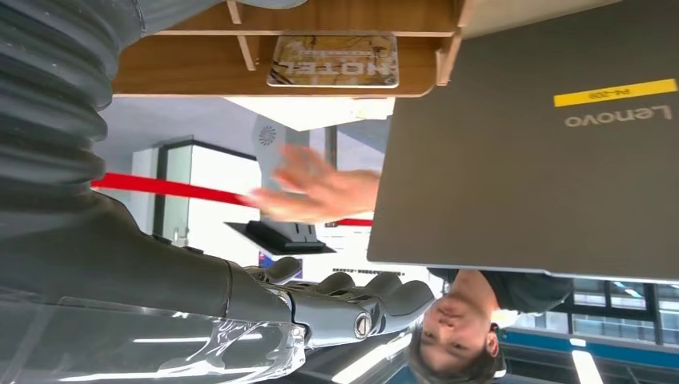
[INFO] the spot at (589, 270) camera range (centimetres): 21.8
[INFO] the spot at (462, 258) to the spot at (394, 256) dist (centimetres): 5.2
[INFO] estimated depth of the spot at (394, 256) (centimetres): 27.7
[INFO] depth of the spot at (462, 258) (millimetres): 255
